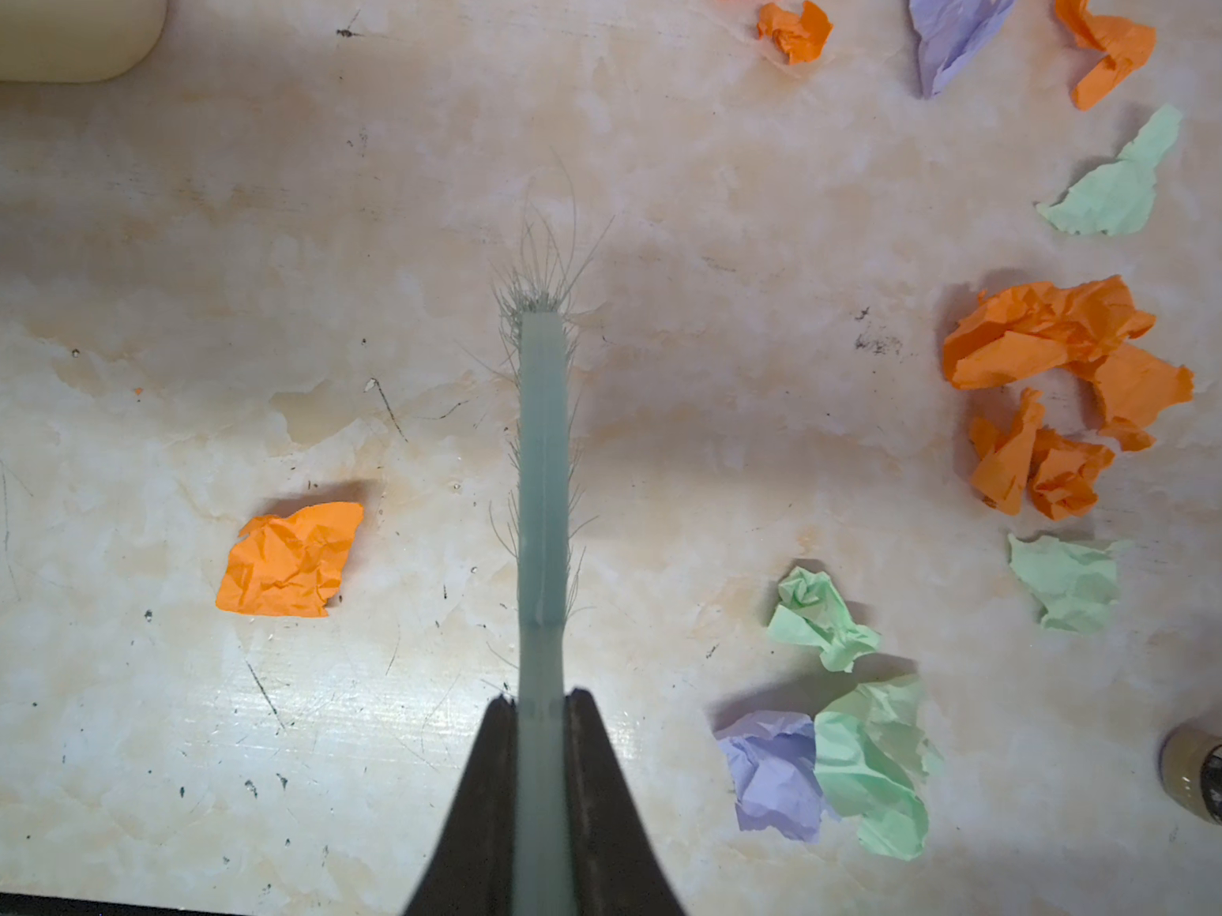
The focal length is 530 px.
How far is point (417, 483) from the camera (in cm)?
26.5
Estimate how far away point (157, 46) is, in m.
0.278
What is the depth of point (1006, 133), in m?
0.306
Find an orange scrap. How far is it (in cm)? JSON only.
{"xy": [801, 32], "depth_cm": 28.8}
